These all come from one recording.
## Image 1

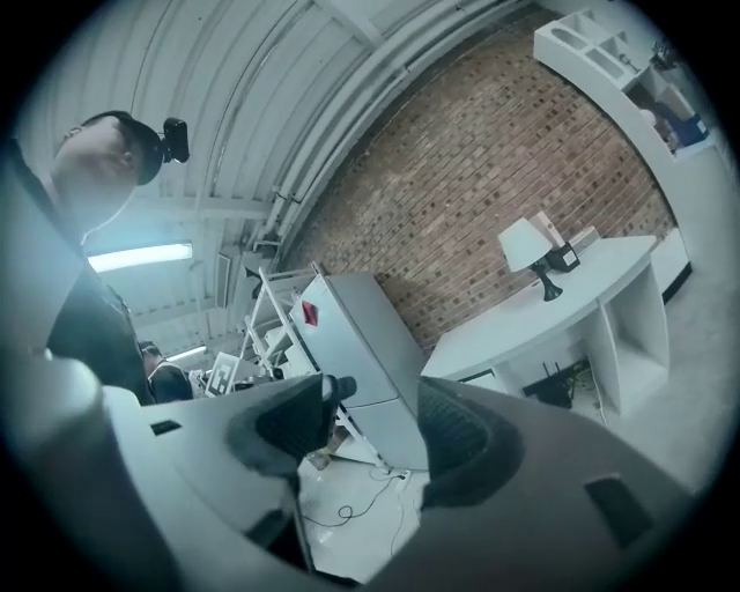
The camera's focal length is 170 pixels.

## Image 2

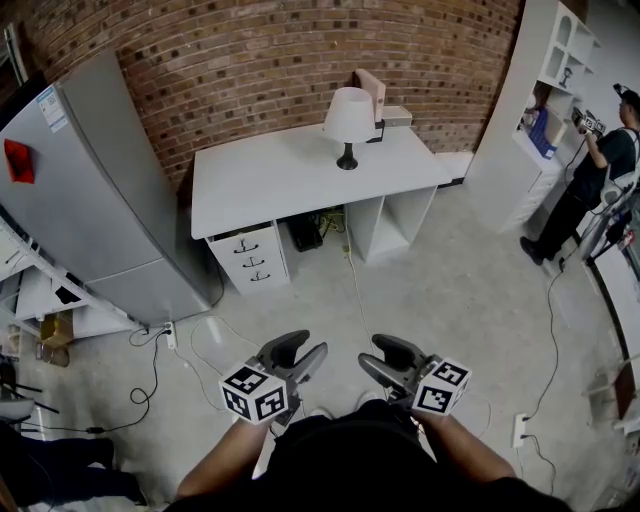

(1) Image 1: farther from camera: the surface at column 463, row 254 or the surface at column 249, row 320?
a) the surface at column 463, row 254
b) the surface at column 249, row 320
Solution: b) the surface at column 249, row 320
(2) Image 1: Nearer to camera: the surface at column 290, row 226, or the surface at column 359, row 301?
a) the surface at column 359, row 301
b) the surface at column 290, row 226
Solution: a) the surface at column 359, row 301
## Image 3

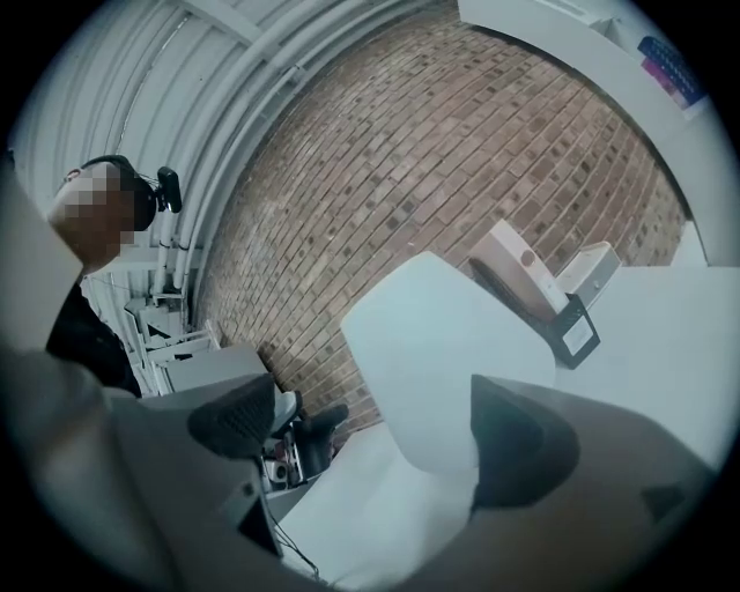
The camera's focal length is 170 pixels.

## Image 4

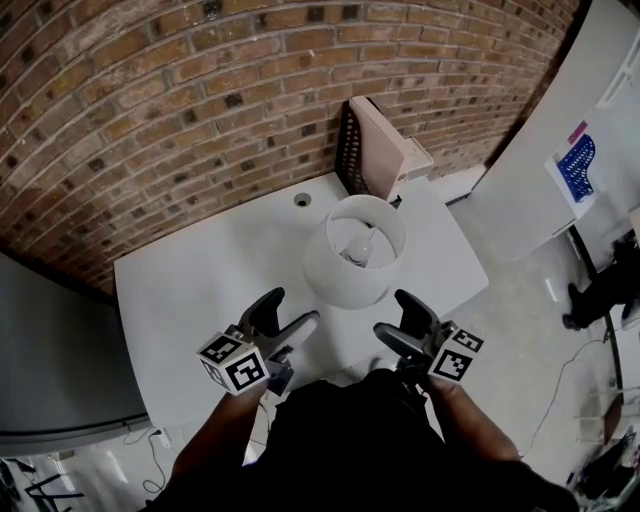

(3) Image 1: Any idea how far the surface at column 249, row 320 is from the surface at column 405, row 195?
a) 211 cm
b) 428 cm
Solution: a) 211 cm
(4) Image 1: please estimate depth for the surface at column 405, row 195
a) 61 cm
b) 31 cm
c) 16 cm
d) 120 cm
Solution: d) 120 cm
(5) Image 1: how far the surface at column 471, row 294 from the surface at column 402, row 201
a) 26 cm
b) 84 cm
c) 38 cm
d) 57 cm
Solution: b) 84 cm
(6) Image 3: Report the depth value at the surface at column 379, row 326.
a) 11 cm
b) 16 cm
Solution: b) 16 cm
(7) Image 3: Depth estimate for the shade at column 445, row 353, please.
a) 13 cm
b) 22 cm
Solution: a) 13 cm
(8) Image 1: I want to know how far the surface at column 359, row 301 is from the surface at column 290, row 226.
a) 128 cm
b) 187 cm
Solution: a) 128 cm
